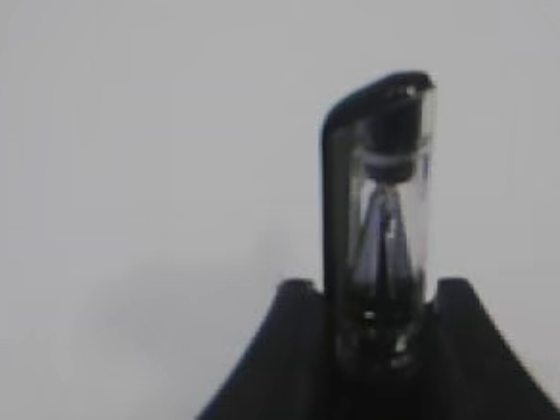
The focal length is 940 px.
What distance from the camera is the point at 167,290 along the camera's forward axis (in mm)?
456

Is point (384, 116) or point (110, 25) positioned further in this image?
point (110, 25)

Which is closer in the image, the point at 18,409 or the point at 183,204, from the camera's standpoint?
the point at 18,409

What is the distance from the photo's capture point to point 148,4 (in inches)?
23.72

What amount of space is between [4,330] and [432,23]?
294 mm

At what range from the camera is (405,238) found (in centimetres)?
10.7

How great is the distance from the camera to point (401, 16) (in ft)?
1.871

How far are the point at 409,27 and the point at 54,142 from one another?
0.708ft

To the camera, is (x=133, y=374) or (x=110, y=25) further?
(x=110, y=25)

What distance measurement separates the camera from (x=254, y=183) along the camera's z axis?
1.620 feet

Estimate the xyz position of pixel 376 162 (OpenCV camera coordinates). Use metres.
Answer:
(0.011, -0.005, 0.104)

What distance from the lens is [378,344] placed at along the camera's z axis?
0.360 ft

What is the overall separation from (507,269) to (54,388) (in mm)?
208

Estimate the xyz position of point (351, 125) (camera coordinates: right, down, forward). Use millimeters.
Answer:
(8, -9, 104)

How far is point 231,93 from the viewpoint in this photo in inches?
21.26

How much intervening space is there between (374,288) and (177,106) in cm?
44.0

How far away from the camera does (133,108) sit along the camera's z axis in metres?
0.540
